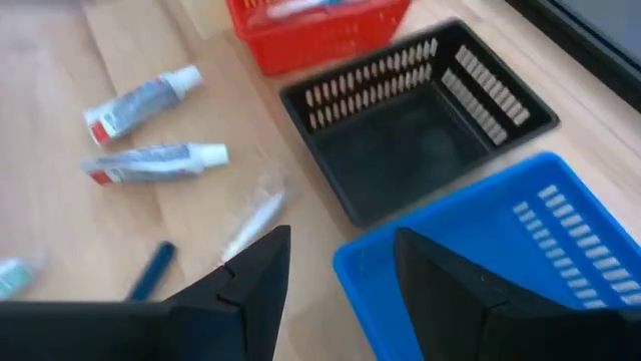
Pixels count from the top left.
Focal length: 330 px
(1) Suppose the robot wants the white tube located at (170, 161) to leave its view as fast as possible. Should it rotate the camera left or right?
Solution: right
(2) Pushing the white tube from its left side in the image, would it travel toward the middle or the edge of the photo?
Solution: the middle
